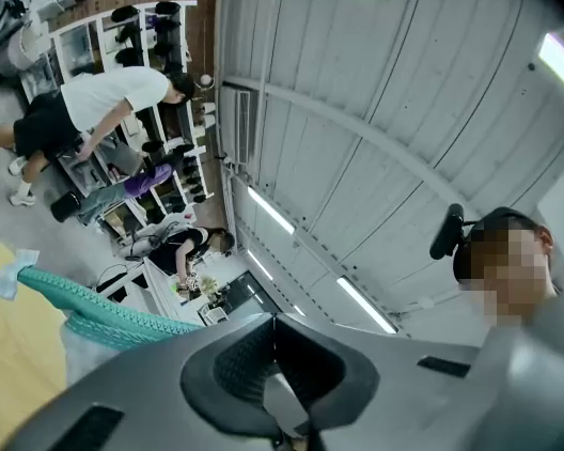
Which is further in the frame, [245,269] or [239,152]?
[245,269]

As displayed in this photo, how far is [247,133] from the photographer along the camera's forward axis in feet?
8.112

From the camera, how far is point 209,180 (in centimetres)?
349.9

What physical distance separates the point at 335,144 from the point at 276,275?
416.9 centimetres

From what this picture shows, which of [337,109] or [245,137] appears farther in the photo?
[245,137]

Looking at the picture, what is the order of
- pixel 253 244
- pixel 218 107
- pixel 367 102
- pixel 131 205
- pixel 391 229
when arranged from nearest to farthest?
pixel 367 102, pixel 391 229, pixel 131 205, pixel 218 107, pixel 253 244

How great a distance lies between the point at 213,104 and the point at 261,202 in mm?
1778

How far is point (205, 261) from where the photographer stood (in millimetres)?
5525

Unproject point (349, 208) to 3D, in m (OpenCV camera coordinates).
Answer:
(0.913, -0.229, 2.097)

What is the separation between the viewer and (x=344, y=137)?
1.663 m

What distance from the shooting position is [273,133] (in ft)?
7.785

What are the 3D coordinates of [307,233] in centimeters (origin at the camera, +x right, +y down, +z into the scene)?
(47.0, 14.8, 299.8)

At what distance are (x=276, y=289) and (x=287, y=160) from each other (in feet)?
14.727

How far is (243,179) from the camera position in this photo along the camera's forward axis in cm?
342.9

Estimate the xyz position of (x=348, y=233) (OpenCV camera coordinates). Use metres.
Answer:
(0.989, 0.112, 2.303)

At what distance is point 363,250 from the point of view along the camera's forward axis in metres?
2.231

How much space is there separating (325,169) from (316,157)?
0.196m

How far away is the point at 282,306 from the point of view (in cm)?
524.3

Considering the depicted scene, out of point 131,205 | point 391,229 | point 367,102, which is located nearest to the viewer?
point 367,102

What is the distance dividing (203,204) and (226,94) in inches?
102.14

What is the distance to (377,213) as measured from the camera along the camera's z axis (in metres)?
1.816

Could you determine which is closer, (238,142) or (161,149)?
(161,149)

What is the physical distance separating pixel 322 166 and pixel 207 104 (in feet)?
6.085
